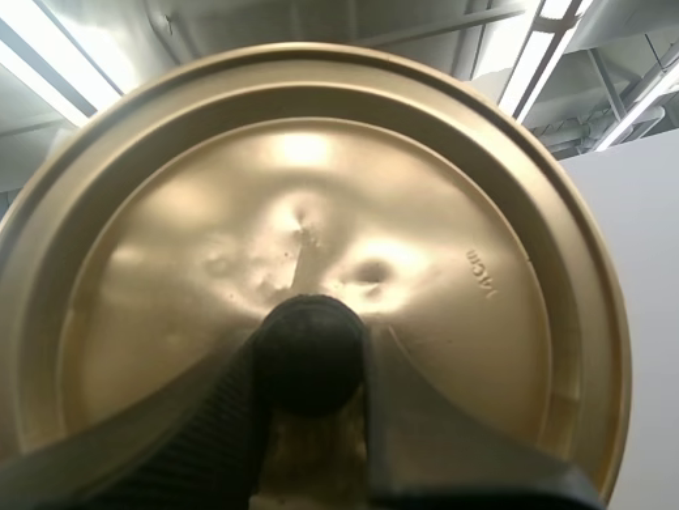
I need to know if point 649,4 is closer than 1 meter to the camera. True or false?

false

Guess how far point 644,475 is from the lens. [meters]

0.40 meters

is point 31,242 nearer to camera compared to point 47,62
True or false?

true

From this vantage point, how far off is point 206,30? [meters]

2.21 meters

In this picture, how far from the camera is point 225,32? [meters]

2.23 meters

